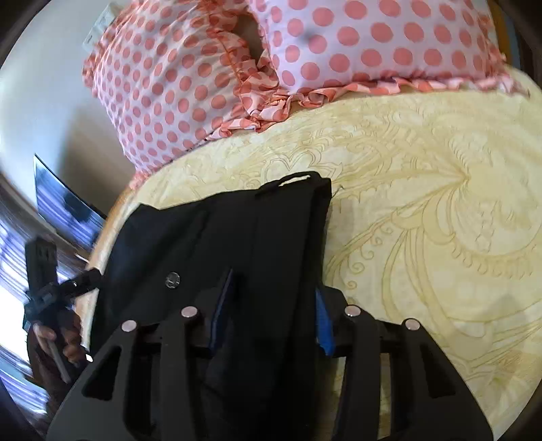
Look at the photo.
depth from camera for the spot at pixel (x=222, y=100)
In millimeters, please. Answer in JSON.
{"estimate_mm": 310}

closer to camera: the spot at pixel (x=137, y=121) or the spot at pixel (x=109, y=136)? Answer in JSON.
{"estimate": "spot at pixel (x=137, y=121)"}

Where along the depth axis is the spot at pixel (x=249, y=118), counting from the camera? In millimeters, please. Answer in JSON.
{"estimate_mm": 294}

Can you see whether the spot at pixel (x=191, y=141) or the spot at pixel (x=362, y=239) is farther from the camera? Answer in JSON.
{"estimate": "spot at pixel (x=191, y=141)"}

